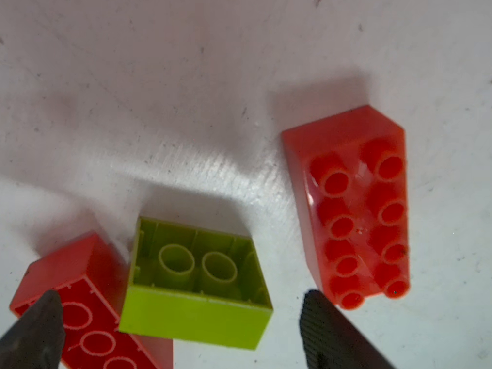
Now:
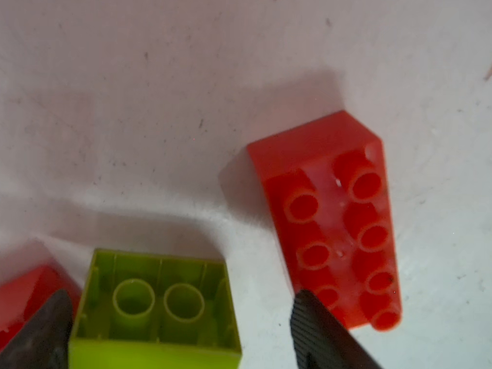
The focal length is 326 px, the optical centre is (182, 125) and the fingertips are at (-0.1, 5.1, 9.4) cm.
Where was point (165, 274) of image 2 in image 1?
[199, 244]
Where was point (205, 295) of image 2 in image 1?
[237, 263]
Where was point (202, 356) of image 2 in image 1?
[239, 310]
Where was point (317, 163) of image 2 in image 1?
[348, 147]
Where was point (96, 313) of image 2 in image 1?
[147, 266]
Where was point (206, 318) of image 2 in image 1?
[240, 284]
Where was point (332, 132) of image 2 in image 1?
[360, 121]
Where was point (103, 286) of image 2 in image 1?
[148, 253]
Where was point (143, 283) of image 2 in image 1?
[183, 248]
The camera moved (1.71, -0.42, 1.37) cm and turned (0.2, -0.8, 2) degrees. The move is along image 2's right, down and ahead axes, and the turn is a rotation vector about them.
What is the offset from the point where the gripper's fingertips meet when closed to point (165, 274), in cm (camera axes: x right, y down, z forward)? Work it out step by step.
In image 1: (199, 244)
Lens distortion: small
Without the rotation = (199, 244) rotated by (-0.2, 0.8, -2) degrees = (208, 245)
Parallax in x = 208 − 165 = 43 px
Pixels from centre = 208 − 182 = 26 px
Depth = (focal length × move right − pixels from centre × move ahead) ÷ parallax = (326 × 1.71 − 26 × 1.37) ÷ 43 = (557.46 − 35.62) ÷ 43 = 521.84 ÷ 43 = 12.1 cm
Right of the camera ≈ -0.6 cm
Down from the camera ≈ 5.2 cm
Offset = (right, down, depth) − fingertips = (-0.6, 5.2, 12.1) − (-0.1, 5.1, 9.4) = (-0.5, 0.1, 2.7) cm
Between the fingers? no
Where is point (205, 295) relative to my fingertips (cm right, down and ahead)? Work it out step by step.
In image 1: (237, 263)
Lens distortion: small
Without the rotation = (237, 263) rotated by (-0.2, 0.8, -2) degrees = (247, 263)
Parallax in x = 247 − 205 = 42 px
Pixels from centre = 247 − 182 = 65 px
Depth = (focal length × move right − pixels from centre × move ahead) ÷ parallax = (326 × 1.71 − 65 × 1.37) ÷ 42 = (557.46 − 89.05) ÷ 42 = 468.41 ÷ 42 = 11.2 cm
Right of the camera ≈ 0.8 cm
Down from the camera ≈ 5.4 cm
Offset = (right, down, depth) − fingertips = (0.8, 5.4, 11.2) − (-0.1, 5.1, 9.4) = (0.9, 0.3, 1.8) cm
Between the fingers? maybe
